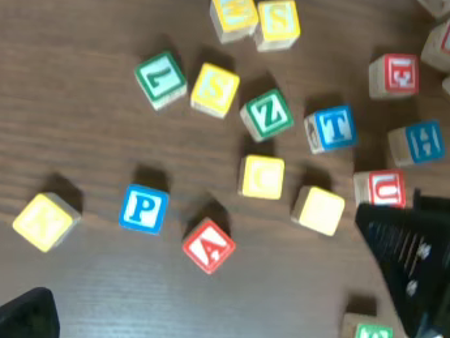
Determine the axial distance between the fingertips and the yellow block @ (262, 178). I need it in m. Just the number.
0.217
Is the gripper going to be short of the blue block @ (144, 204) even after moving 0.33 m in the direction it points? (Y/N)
N
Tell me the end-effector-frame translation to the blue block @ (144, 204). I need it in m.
left: 0.075 / down: 0.092 / forward: 0.196
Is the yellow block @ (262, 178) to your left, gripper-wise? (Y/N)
N
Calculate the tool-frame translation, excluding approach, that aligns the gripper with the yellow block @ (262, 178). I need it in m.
right: 0.012 / down: 0.081
